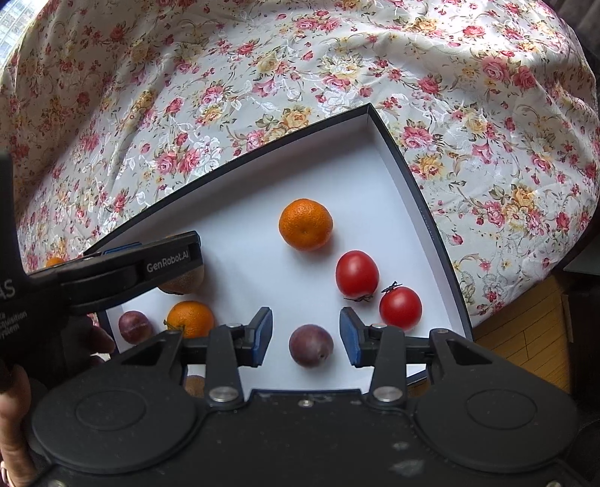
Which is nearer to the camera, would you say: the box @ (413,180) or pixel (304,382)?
the box @ (413,180)
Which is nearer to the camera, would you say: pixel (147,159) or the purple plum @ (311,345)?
the purple plum @ (311,345)
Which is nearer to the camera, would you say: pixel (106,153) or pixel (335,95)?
pixel (335,95)
